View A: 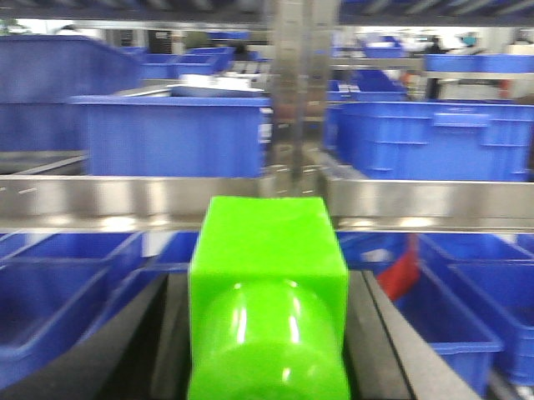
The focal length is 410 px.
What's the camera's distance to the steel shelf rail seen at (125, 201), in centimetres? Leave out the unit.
76
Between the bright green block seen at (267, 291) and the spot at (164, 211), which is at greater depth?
spot at (164, 211)
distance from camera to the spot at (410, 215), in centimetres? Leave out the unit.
77
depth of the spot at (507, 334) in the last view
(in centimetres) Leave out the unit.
100
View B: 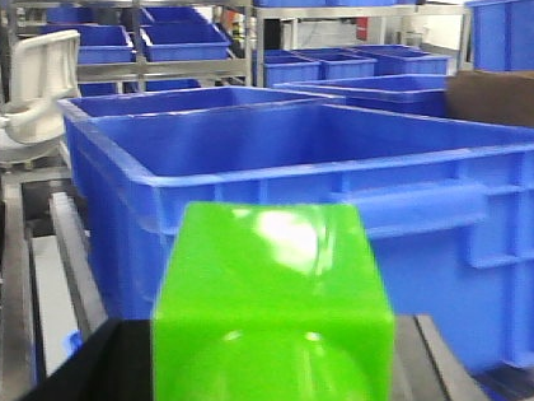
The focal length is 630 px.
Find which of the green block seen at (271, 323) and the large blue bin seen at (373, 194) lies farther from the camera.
large blue bin
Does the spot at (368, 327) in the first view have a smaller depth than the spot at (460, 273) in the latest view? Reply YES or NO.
YES
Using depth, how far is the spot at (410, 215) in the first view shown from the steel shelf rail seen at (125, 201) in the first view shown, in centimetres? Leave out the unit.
53
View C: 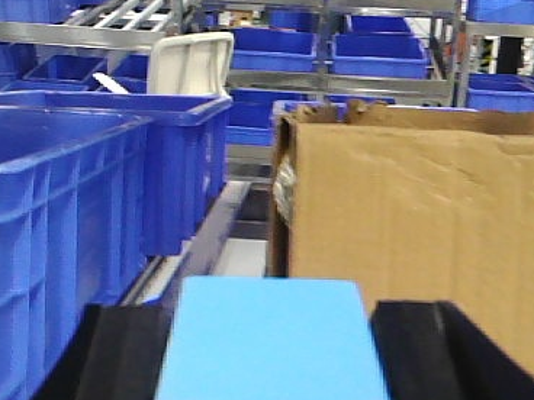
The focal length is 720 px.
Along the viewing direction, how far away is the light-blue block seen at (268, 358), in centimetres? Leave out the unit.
10
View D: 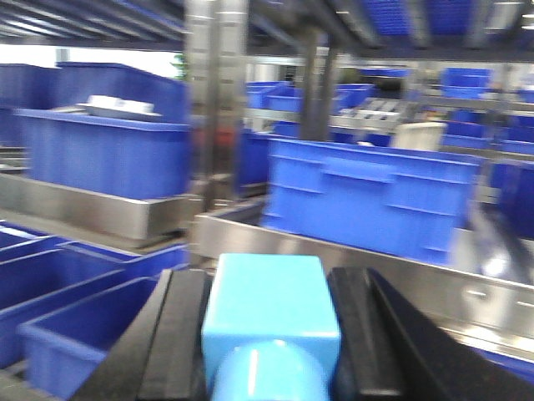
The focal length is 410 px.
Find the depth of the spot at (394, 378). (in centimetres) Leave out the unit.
8
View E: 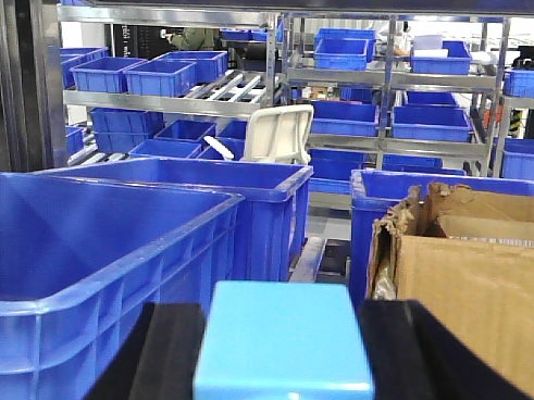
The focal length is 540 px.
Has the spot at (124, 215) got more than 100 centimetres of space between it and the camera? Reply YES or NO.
NO
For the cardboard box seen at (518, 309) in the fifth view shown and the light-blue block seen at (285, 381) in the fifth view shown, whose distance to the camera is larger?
cardboard box
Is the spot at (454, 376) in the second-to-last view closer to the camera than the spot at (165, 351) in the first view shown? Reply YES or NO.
YES
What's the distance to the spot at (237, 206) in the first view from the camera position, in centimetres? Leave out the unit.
11
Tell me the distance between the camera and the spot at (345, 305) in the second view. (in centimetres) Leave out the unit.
8
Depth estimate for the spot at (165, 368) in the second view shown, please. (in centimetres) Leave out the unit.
8
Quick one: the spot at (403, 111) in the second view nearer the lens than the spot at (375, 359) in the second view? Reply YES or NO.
NO
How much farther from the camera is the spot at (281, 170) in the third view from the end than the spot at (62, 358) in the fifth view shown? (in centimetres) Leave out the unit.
22
